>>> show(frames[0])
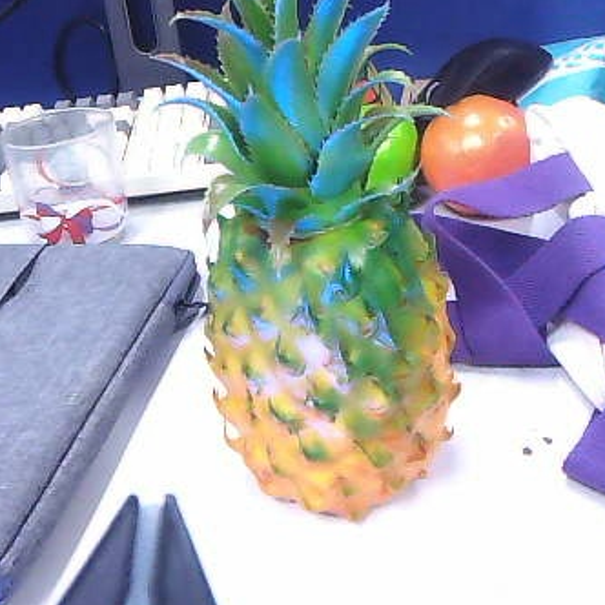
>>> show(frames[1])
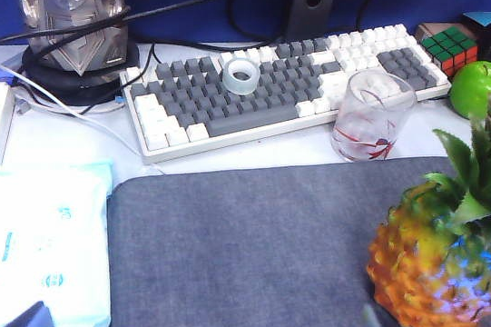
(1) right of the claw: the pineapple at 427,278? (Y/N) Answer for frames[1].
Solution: Y.
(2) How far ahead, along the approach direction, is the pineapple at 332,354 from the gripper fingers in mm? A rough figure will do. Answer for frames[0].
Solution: The pineapple at 332,354: 158 mm.
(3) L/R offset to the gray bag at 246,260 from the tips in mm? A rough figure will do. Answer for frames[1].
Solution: Around 9 mm right.
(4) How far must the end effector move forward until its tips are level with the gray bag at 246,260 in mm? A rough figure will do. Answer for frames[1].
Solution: About 205 mm.
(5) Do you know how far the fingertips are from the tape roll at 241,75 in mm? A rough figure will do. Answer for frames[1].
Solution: About 447 mm from the tape roll at 241,75.
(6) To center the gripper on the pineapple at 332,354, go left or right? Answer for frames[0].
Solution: Right, judging by the image.
